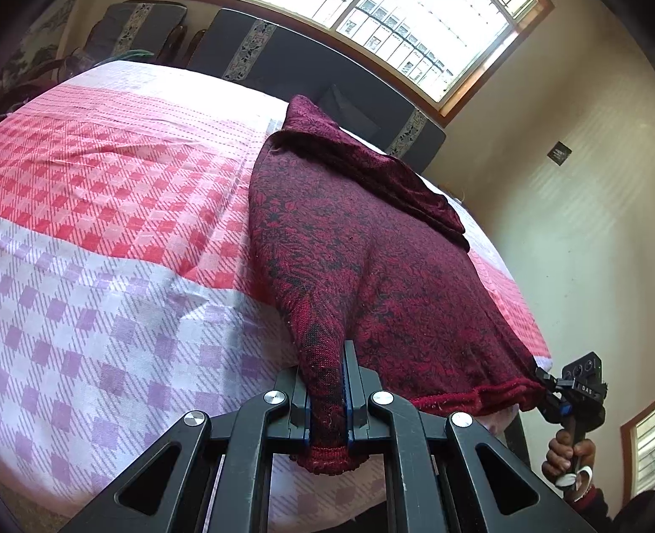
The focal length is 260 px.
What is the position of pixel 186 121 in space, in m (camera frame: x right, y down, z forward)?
(-0.176, -0.185, 0.255)

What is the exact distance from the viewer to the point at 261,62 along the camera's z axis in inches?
38.20

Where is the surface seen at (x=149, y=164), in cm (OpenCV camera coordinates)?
(-15.9, -9.4, 18.1)

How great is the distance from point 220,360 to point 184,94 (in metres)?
0.419

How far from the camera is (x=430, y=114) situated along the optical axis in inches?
54.28

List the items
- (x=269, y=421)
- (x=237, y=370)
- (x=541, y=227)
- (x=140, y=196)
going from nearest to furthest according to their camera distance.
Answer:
1. (x=269, y=421)
2. (x=237, y=370)
3. (x=140, y=196)
4. (x=541, y=227)

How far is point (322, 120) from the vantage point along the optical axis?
1.201 ft

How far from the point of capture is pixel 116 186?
0.146 m

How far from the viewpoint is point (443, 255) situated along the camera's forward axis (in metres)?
0.340

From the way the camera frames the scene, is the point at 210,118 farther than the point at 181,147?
Yes

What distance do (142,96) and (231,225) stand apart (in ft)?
0.983

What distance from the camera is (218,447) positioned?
59mm

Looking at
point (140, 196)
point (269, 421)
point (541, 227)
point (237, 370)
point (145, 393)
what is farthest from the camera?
point (541, 227)

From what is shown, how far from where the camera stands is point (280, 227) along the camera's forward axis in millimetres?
174

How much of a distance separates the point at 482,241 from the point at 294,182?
0.714 m

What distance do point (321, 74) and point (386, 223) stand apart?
120.2cm

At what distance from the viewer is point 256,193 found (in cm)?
21.0

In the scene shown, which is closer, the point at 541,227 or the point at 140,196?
the point at 140,196

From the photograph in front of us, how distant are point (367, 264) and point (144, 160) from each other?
22.5 centimetres

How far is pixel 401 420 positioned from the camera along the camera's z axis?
6.4 cm

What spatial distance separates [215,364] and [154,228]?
10.2 cm

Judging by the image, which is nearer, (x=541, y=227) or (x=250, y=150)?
(x=250, y=150)

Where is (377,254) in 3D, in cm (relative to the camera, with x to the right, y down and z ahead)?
(4.7, -1.2, 24.0)
